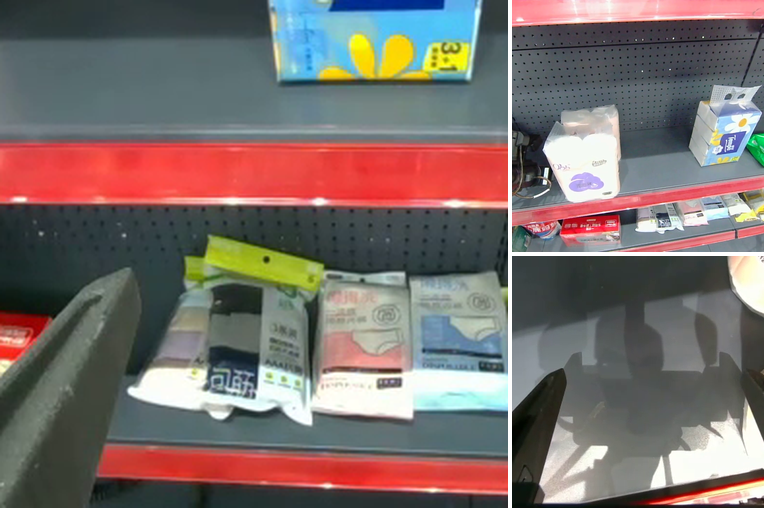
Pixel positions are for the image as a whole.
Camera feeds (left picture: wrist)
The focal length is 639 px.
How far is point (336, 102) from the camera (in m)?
0.426
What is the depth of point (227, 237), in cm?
85.5
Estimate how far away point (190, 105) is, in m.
0.429
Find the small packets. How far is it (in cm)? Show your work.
Position in the image: (361, 344)
Edge pixels: (318, 347), (410, 347)
Apparent span = 410 − 318 = 92 px
Actual span ≈ 11.1 cm
Depth = focal length × actual span ÷ apparent span = 639 × 11.1 ÷ 92 = 77.1 cm
